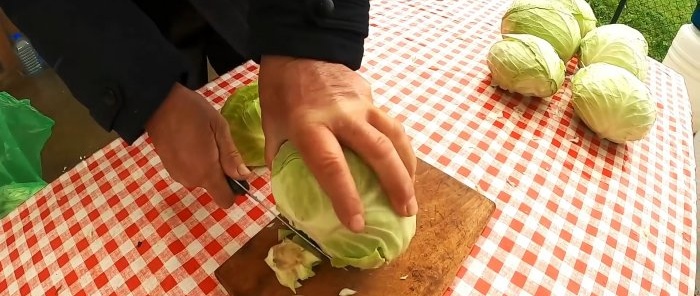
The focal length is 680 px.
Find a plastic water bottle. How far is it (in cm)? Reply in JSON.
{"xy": [27, 55], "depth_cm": 184.7}
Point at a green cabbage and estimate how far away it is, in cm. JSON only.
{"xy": [325, 219], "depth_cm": 73.6}
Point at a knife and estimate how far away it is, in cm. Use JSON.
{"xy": [246, 191], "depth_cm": 84.6}
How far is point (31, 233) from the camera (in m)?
0.891
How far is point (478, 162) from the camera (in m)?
1.015
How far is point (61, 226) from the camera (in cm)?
89.5
